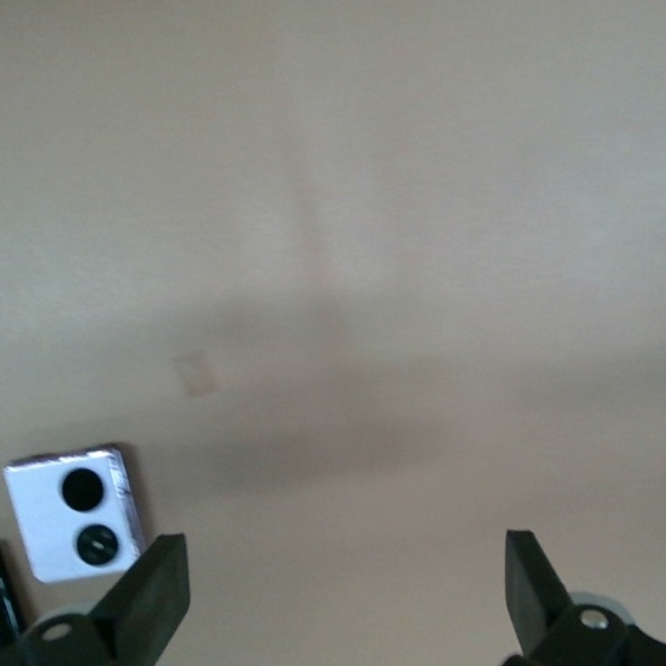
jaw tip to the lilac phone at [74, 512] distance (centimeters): 29
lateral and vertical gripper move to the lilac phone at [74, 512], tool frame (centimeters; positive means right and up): [-20, -7]
